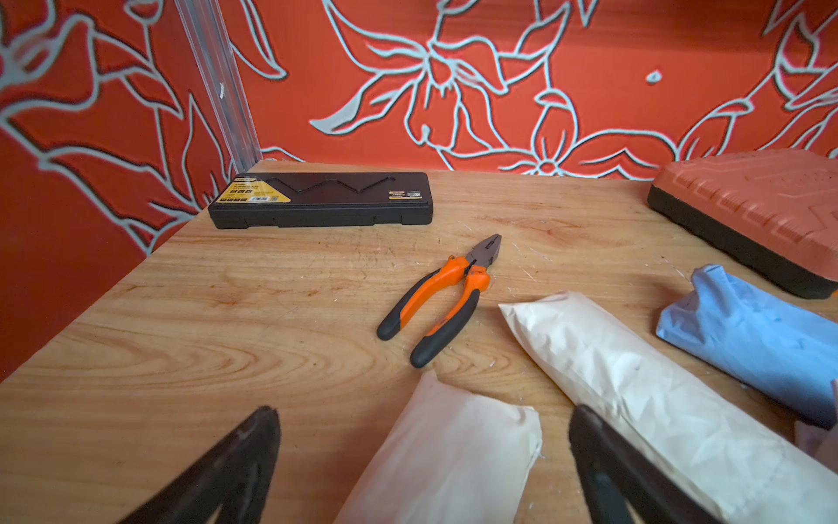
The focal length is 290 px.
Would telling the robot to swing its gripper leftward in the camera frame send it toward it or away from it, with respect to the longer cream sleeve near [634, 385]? away from it
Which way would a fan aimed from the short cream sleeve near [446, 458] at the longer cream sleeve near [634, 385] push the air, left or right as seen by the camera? right
